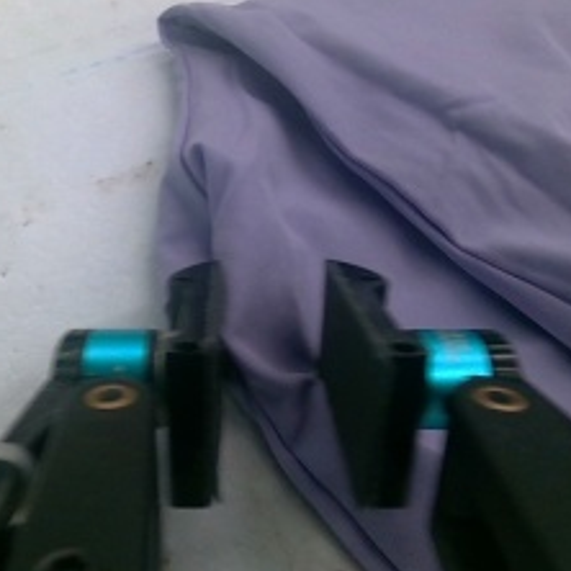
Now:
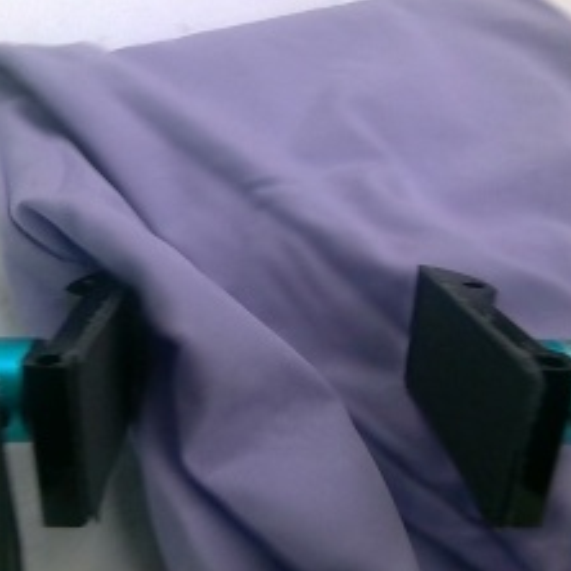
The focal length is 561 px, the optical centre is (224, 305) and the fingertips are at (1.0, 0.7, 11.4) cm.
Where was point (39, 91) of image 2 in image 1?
[231, 40]
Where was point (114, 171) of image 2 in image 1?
[307, 106]
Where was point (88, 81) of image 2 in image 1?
[277, 25]
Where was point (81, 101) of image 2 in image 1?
[271, 45]
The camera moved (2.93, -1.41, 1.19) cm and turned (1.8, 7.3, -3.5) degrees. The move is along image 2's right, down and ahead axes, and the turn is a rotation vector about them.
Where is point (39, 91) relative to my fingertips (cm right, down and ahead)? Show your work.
Match in image 1: (231, 40)
Lens distortion: small
With the camera's turn undone = (231, 40) rotated by (-1.8, -7.3, 3.5) degrees = (175, 59)
Disparity in x = 175 − 39 = 136 px
Pixels from centre = 175 − 224 = -49 px
Depth = (focal length × move right − pixels from centre × move ahead) ÷ disparity = (561 × 2.93 − (-49) × 1.19) ÷ 136 = (1643.73 − (-58.31)) ÷ 136 = 1702.04 ÷ 136 = 12.5 cm
Right of the camera = (x − centre x) × depth ÷ focal length = (39 − 224) × 12.5 ÷ 561 = -4.1 cm
Down from the camera = (y − centre y) × depth ÷ focal length = (91 − 305) × 12.5 ÷ 561 = -4.8 cm
Offset = (right, down, depth) − fingertips = (-4.1, -4.8, 12.5) − (1.0, 0.7, 11.4) = (-5.1, -5.5, 1.1) cm
Between the fingers? no
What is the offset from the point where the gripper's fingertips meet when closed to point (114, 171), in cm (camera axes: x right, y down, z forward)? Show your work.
Match in image 1: (307, 106)
Lens distortion: small
With the camera's turn undone = (307, 106) rotated by (-1.8, -7.3, 3.5) degrees = (246, 131)
Disparity in x = 246 − 114 = 132 px
Pixels from centre = 246 − 224 = 22 px
Depth = (focal length × move right − pixels from centre × move ahead) ÷ disparity = (561 × 2.93 − 22 × 1.19) ÷ 132 = (1643.73 − 26.18) ÷ 132 = 1617.55 ÷ 132 = 12.3 cm
Right of the camera = (x − centre x) × depth ÷ focal length = (114 − 224) × 12.3 ÷ 561 = -2.4 cm
Down from the camera = (y − centre y) × depth ÷ focal length = (171 − 305) × 12.3 ÷ 561 = -2.9 cm
Offset = (right, down, depth) − fingertips = (-2.4, -2.9, 12.3) − (1.0, 0.7, 11.4) = (-3.4, -3.6, 0.9) cm
Between the fingers? no
